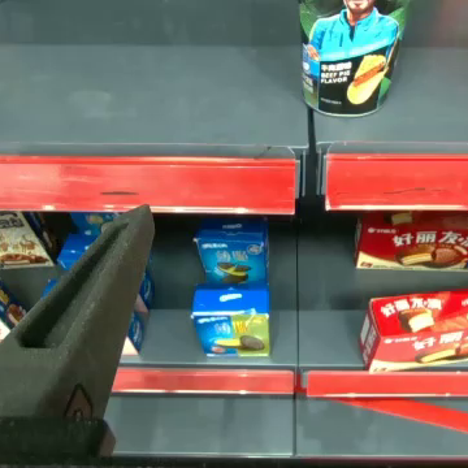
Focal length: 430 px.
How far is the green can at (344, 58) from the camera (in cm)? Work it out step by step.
Real span ~ 6.3 cm
Edge pixels: (302, 58), (395, 58)
Span in pixels = 395 - 302 = 93 px
Depth = focal length * real span / span in pixels = 430 * 6.3 / 93 = 29.1 cm
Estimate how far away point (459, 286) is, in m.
0.653
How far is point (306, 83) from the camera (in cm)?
30.3
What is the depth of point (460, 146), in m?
0.291
